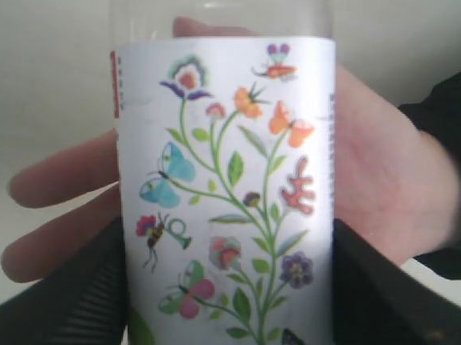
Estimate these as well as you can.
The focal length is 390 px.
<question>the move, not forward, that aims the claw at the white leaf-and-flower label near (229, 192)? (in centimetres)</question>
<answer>Left 0.1 cm, up 3.0 cm.</answer>
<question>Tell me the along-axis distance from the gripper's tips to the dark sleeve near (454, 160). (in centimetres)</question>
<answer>6.0 cm.</answer>
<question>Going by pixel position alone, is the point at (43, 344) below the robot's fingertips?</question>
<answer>Yes.</answer>
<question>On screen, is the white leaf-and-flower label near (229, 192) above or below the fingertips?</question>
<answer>Above.</answer>
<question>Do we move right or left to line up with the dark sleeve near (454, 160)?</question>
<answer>Right.</answer>
